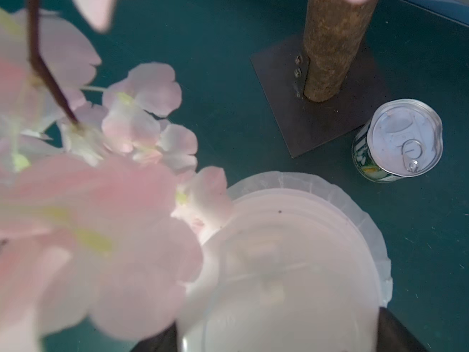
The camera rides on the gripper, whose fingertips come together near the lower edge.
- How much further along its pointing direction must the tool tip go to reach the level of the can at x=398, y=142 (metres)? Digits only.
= 0.18
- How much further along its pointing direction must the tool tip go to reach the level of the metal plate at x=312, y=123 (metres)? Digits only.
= 0.26
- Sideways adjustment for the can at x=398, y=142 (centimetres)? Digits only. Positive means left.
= -13
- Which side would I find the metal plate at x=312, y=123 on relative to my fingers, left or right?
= right
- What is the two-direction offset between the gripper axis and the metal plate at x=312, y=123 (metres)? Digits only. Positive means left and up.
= (-0.05, 0.03)
